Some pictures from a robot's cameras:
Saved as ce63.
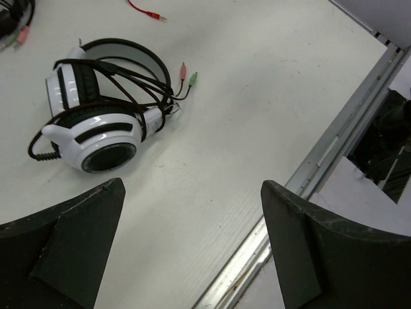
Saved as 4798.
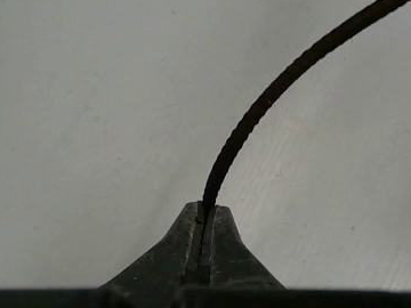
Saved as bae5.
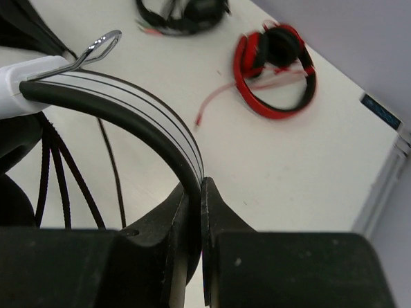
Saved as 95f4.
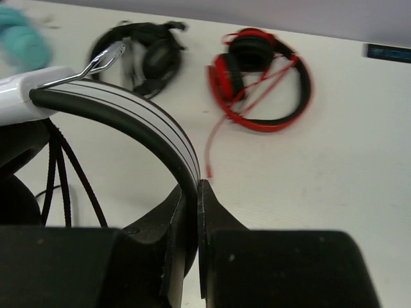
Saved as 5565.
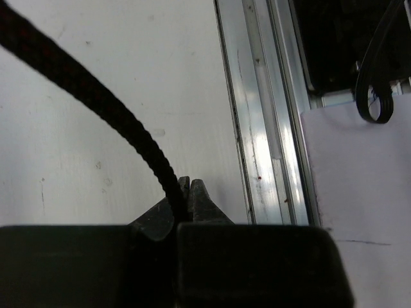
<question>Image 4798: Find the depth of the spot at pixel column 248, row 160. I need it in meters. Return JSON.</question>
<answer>{"estimate_m": 0.276}</answer>
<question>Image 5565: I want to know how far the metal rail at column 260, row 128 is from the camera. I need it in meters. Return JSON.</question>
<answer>{"estimate_m": 0.184}</answer>
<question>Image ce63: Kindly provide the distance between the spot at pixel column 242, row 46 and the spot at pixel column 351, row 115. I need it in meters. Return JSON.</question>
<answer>{"estimate_m": 0.241}</answer>
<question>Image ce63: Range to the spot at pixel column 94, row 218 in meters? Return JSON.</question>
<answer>{"estimate_m": 0.111}</answer>
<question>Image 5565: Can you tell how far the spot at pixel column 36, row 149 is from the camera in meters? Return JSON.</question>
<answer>{"estimate_m": 0.201}</answer>
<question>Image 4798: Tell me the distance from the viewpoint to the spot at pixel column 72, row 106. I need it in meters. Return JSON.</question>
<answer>{"estimate_m": 0.299}</answer>
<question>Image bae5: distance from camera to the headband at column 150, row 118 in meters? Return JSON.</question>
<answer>{"estimate_m": 0.104}</answer>
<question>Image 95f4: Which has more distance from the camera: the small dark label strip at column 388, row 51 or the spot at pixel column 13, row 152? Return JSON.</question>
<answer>{"estimate": "small dark label strip at column 388, row 51"}</answer>
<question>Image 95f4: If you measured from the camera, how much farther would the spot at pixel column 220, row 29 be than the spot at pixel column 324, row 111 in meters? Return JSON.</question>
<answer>{"estimate_m": 0.083}</answer>
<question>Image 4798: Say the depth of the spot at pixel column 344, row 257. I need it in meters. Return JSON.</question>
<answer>{"estimate_m": 0.253}</answer>
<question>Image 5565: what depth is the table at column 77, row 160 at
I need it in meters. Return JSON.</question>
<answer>{"estimate_m": 0.196}</answer>
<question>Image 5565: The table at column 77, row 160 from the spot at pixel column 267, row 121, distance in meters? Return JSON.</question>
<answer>{"estimate_m": 0.148}</answer>
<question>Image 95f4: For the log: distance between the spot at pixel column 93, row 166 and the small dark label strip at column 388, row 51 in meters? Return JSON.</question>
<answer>{"estimate_m": 0.606}</answer>
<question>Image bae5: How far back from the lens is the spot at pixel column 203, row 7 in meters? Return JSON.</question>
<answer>{"estimate_m": 0.515}</answer>
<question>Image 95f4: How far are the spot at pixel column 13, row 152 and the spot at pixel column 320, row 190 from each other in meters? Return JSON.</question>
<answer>{"estimate_m": 0.412}</answer>
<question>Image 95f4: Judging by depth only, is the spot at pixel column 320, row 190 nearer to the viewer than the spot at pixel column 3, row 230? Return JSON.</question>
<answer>{"estimate": false}</answer>
